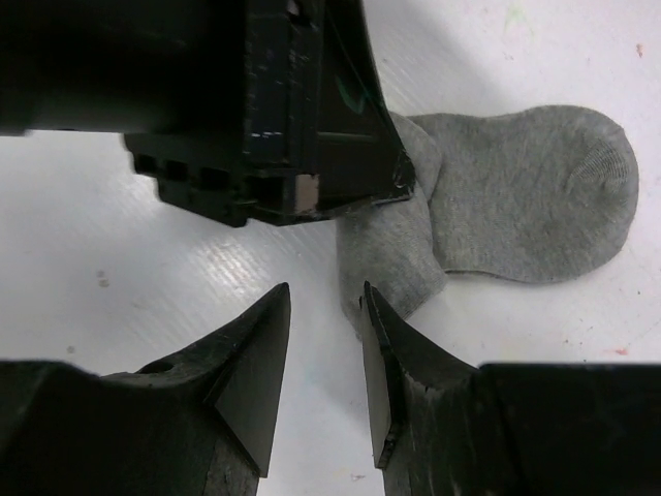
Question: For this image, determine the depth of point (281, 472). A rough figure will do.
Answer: About 204 millimetres

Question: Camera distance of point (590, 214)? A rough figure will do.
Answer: About 183 millimetres

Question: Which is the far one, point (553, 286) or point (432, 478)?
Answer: Point (553, 286)

